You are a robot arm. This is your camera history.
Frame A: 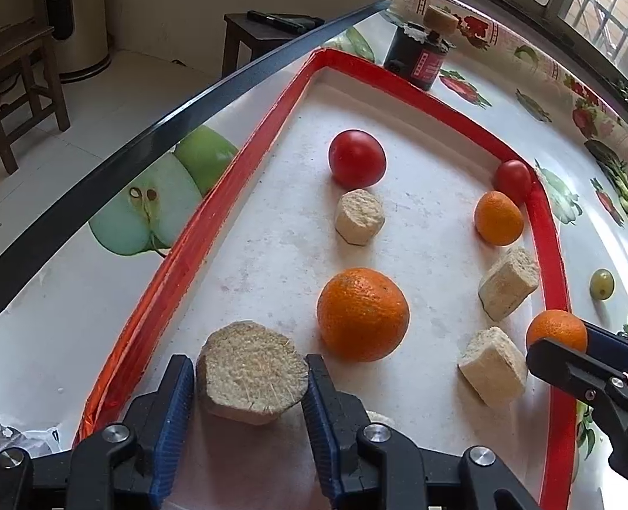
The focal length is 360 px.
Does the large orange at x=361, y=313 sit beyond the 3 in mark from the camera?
yes

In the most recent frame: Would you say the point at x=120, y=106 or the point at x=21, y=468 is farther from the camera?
The point at x=120, y=106 is more distant.

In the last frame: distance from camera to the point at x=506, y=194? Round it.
It's about 10 in away.

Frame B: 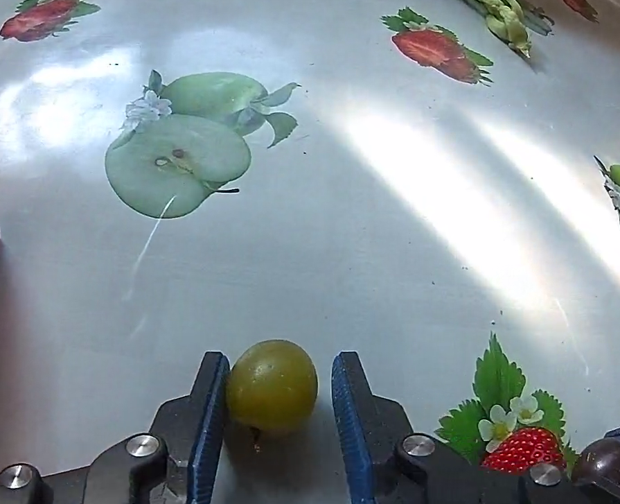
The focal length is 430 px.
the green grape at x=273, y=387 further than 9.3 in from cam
no

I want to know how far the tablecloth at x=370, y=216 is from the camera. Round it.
7 in or so.

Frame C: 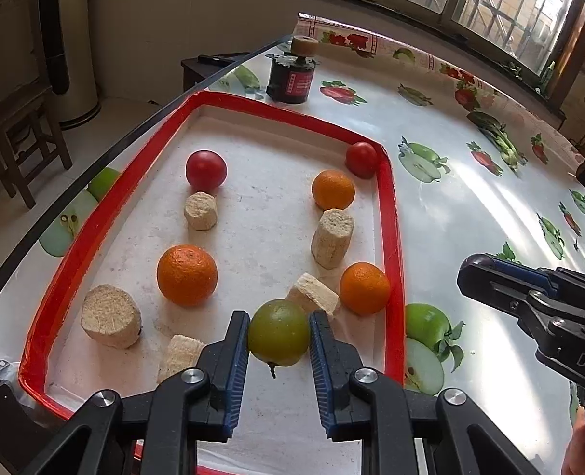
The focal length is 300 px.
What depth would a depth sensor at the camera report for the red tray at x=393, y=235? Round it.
Somewhere near 9 in.

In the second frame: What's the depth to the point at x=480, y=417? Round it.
About 5 in.

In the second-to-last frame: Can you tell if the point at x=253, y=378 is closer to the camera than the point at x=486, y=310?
yes

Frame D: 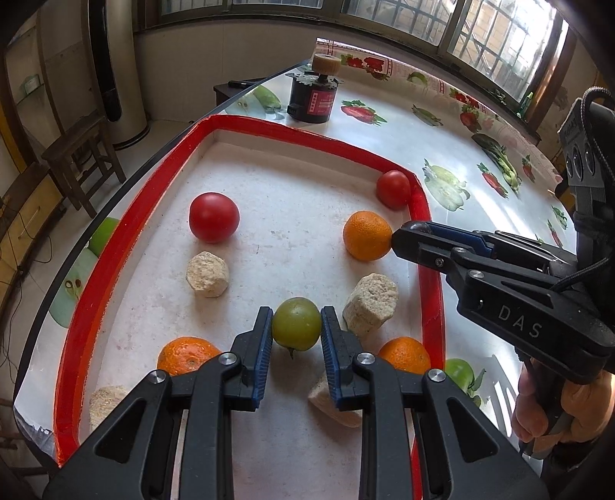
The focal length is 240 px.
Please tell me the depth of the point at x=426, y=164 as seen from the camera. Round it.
Around 11 in.

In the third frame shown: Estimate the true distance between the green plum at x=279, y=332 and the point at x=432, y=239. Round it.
Straight line: 8 in.

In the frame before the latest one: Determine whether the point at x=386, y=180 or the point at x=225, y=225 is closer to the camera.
Looks like the point at x=225, y=225.

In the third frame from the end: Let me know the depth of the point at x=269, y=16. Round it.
Roughly 9 in.

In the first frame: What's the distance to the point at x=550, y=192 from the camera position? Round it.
Roughly 13 in from the viewpoint.

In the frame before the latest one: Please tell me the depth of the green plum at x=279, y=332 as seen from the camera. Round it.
It's about 4 in away.

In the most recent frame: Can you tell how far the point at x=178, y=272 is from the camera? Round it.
Estimated at 5 in.

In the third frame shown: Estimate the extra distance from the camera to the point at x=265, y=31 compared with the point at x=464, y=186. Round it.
Estimated 34 in.

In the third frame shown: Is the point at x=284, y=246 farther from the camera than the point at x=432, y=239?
no

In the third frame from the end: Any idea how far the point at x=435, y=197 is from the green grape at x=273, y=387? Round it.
Around 4 in.

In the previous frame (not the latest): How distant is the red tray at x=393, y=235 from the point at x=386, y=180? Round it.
3 in

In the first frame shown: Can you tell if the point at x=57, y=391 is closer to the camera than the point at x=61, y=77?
yes

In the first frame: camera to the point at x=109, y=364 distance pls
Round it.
The point at x=109, y=364 sits about 3 in away.

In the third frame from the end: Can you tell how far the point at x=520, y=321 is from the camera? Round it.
6 in from the camera.

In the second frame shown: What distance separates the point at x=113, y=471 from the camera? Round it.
It's 3 in away.

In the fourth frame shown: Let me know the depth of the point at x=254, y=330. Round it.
Approximately 4 in.

